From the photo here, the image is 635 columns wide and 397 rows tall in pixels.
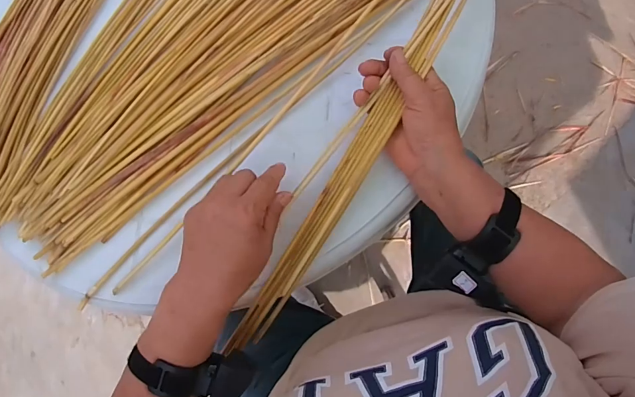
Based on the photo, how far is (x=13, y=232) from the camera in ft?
1.39

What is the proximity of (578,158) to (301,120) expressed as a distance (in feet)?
3.32

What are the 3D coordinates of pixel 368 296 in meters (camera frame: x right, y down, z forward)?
(0.135, 0.259, 1.045)

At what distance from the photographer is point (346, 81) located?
413 mm

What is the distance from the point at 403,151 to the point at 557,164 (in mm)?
917

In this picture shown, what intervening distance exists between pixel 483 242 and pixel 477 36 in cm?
22.9

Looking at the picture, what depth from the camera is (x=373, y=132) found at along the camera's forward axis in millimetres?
366

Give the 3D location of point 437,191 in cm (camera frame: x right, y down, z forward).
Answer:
(10.6, -0.4, 35.1)

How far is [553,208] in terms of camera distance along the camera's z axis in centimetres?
97.0

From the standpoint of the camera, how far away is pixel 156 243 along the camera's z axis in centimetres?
40.1

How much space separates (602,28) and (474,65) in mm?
1152

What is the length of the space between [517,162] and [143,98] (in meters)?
0.97

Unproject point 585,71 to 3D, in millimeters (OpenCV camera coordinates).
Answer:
(889, -362, 1078)

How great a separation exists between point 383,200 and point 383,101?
0.305 feet

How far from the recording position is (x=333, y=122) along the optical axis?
1.343ft

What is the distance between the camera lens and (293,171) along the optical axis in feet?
1.32

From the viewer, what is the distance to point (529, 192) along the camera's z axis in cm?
97.1

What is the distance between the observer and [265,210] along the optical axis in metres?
0.33
